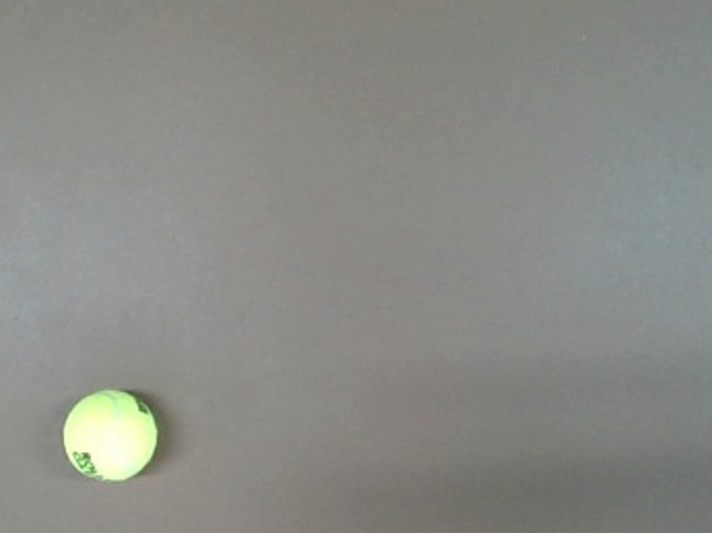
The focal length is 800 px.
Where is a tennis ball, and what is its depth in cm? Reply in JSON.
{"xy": [112, 432], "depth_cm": 57.7}
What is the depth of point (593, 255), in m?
0.61
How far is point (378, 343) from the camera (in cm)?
62.2
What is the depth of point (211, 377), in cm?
62.9
